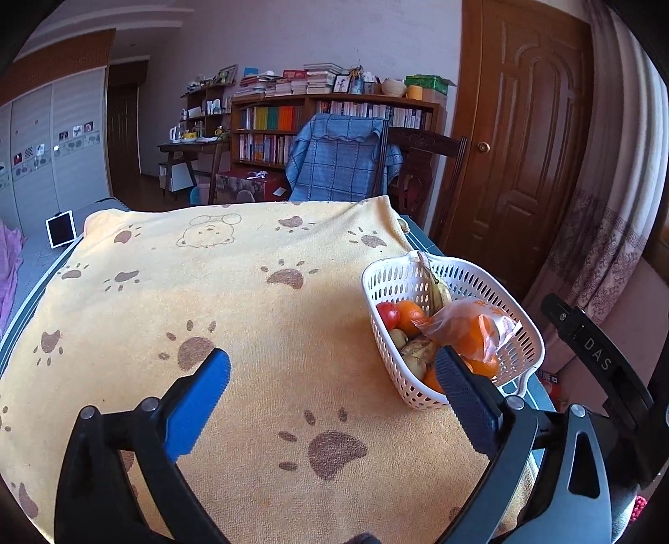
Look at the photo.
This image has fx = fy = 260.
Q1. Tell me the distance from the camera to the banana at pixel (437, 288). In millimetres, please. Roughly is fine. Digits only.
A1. 266

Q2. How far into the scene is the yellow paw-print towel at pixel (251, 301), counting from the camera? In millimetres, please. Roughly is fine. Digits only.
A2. 286

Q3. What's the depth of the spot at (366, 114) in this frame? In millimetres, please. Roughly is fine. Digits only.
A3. 1280

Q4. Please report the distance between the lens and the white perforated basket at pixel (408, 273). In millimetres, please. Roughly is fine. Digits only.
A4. 272

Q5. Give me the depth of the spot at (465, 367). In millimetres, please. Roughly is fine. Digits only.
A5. 85

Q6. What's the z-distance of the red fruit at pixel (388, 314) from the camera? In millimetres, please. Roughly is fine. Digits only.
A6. 238

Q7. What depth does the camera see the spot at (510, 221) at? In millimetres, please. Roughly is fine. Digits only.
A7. 1228

